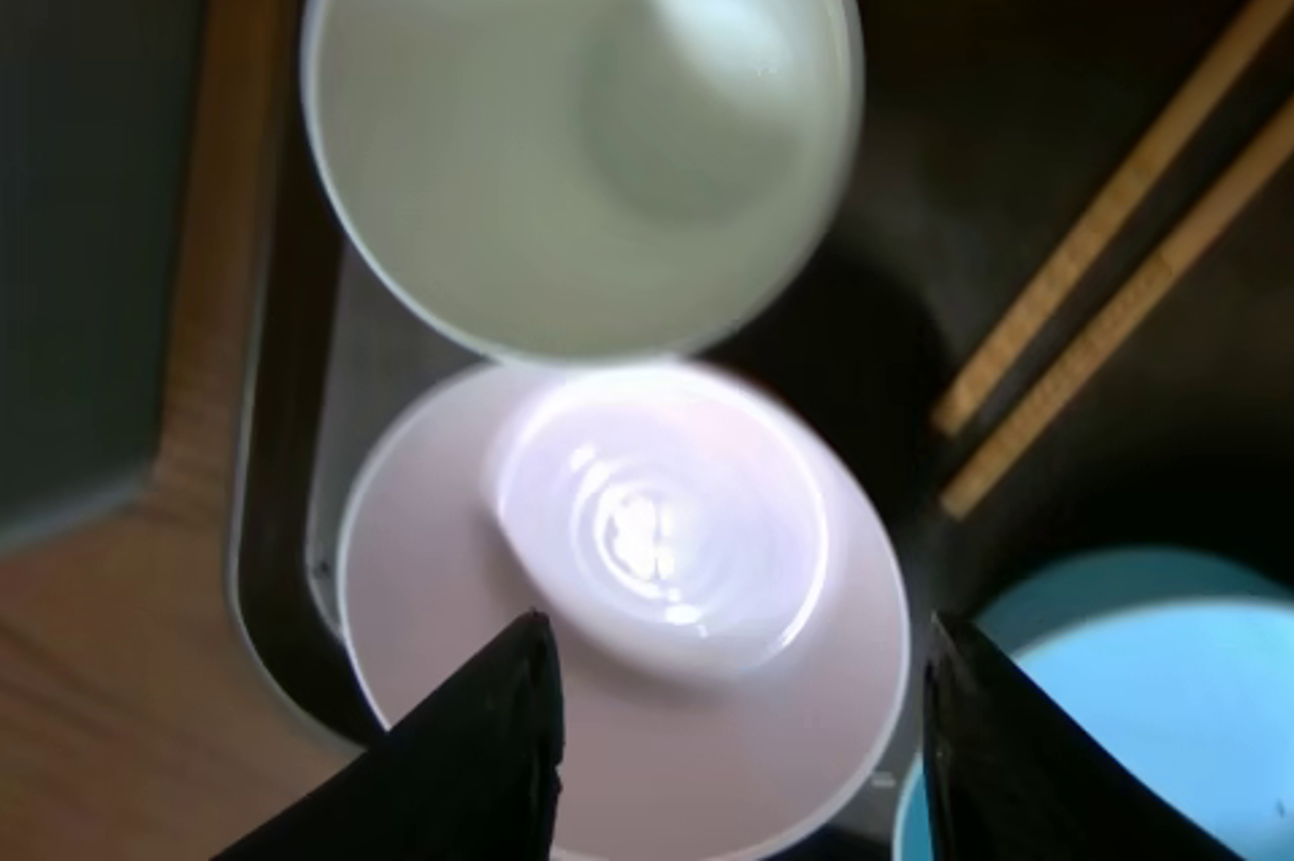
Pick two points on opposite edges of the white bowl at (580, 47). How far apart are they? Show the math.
Actual size ~ 7.8 cm
Edges: (307, 123), (856, 123)
Size in pixels = 856 - 307 = 549 px
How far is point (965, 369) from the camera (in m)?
0.201
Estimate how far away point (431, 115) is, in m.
0.142
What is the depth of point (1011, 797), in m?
0.071
